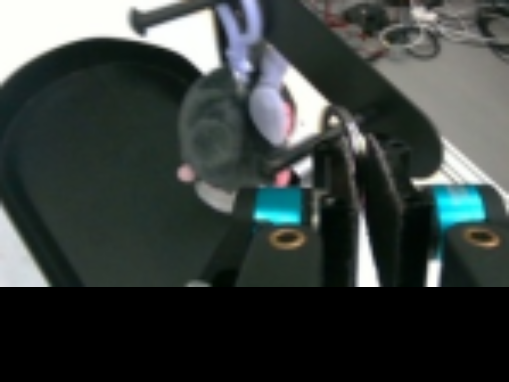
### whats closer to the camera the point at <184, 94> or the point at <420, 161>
The point at <420, 161>

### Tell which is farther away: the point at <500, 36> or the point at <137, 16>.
The point at <500, 36>

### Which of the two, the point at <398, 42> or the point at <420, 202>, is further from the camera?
The point at <398, 42>

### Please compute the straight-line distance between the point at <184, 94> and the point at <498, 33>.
53.2 inches

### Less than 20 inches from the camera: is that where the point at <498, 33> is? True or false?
False

